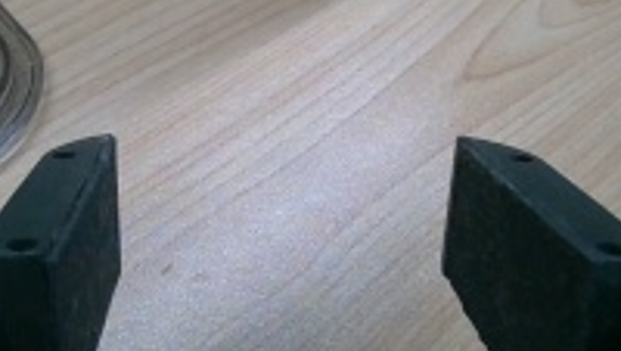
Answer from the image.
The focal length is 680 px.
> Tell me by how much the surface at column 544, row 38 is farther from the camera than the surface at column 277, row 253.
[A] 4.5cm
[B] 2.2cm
[A] 4.5cm
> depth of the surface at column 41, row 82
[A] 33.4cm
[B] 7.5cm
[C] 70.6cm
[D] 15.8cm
[D] 15.8cm
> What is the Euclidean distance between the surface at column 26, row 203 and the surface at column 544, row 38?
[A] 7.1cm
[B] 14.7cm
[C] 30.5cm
[B] 14.7cm
